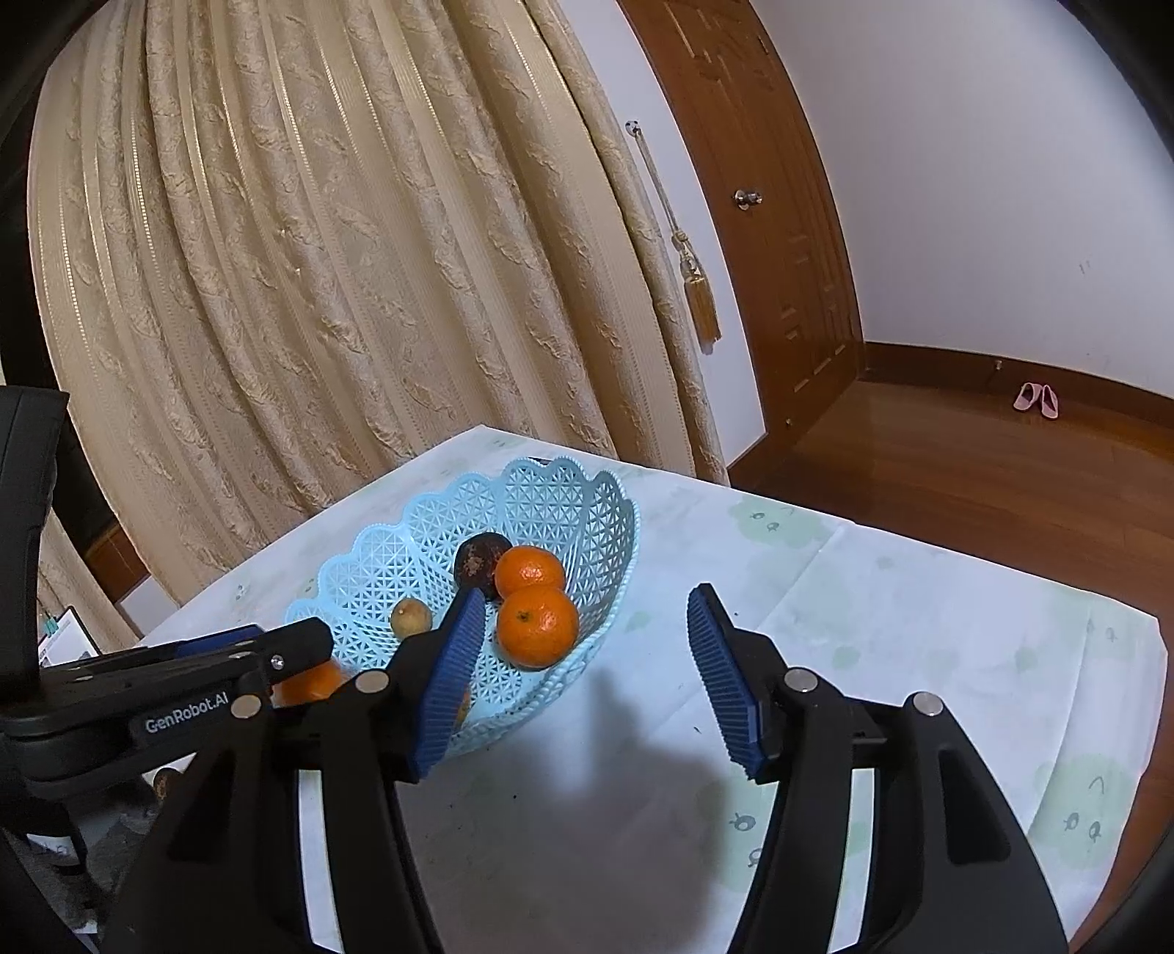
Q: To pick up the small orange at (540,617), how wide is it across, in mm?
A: The small orange at (540,617) measures 37 mm across.
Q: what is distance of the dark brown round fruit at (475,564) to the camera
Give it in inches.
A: The dark brown round fruit at (475,564) appears at a camera distance of 10.3 in.
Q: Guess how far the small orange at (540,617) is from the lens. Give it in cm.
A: The small orange at (540,617) appears at a camera distance of 19.3 cm.
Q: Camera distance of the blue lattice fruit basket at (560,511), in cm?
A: From the lens, the blue lattice fruit basket at (560,511) is about 27.5 cm away.
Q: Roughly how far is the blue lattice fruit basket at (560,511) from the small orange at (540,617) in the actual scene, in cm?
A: Going straight from the blue lattice fruit basket at (560,511) to the small orange at (540,617) covers 9.2 cm.
